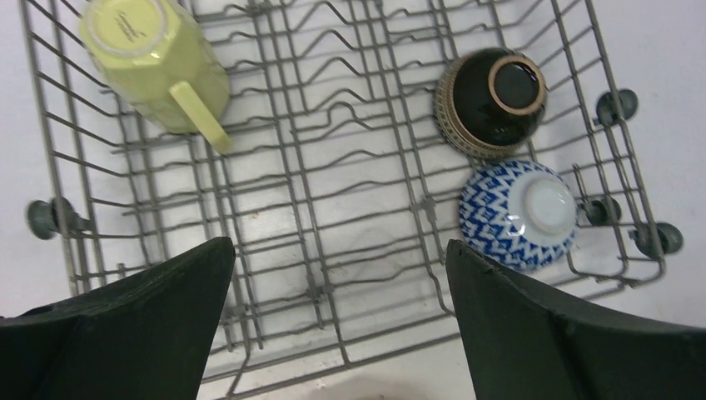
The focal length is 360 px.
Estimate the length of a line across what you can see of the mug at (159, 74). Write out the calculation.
True size ~ 7.5 cm
Edge pixels: (130, 104), (202, 32)
Apparent size = sqrt((202 - 130)**2 + (104 - 32)**2) = 102 px
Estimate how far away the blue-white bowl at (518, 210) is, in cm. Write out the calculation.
True size ~ 10.5 cm
Edge pixels: (466, 184), (573, 241)
Apparent size = sqrt((573 - 466)**2 + (241 - 184)**2) = 121 px
Distance from the camera = focal length * true size / apparent size = 360 * 10.5 / 121 = 31.2 cm
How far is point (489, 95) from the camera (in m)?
0.314
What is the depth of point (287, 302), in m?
0.341
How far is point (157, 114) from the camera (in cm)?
28.7
